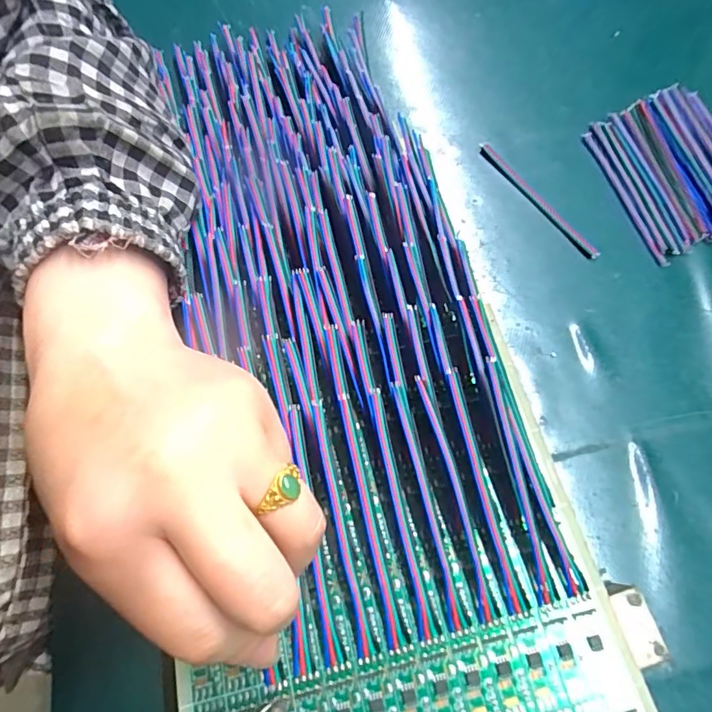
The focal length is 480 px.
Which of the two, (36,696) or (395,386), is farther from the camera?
(36,696)

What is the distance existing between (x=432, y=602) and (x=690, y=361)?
0.183 meters

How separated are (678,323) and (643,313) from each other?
0.060ft

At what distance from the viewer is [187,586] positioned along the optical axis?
0.433 feet

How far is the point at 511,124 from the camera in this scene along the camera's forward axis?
0.301 metres

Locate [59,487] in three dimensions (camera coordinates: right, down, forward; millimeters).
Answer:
(-79, 35, 129)

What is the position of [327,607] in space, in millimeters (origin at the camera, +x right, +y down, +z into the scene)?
(-11, 97, 187)

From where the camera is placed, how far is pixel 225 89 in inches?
11.65

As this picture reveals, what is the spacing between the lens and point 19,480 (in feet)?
0.849

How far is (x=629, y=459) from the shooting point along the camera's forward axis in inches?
9.17

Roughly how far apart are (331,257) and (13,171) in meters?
0.133

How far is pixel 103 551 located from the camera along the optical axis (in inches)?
4.77

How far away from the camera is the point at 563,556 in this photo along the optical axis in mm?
194

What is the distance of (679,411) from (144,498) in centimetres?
24.6

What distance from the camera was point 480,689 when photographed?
17.6 centimetres

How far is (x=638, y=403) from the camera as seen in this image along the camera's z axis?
244 mm

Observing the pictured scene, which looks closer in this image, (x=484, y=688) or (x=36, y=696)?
(x=484, y=688)

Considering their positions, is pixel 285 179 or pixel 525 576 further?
pixel 285 179

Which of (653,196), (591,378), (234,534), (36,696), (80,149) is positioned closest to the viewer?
(234,534)

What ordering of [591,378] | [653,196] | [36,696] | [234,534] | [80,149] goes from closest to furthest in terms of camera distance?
[234,534] < [80,149] < [591,378] < [653,196] < [36,696]

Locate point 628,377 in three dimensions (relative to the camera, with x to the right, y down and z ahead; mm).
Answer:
(141, 11, 249)

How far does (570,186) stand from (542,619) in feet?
0.771

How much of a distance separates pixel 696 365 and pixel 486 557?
0.155m
